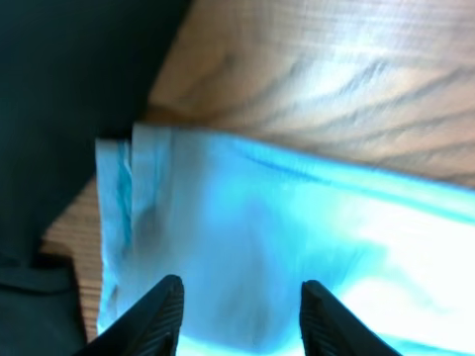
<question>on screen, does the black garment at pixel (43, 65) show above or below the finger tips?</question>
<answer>above</answer>
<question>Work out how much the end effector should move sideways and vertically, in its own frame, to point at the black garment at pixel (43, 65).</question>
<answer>3.0 inches left, then 2.2 inches up</answer>
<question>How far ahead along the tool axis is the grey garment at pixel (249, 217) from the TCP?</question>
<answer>2.0 inches</answer>
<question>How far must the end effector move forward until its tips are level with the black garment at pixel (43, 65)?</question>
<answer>2.4 inches</answer>
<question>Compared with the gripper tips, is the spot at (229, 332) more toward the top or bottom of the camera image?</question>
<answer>bottom</answer>
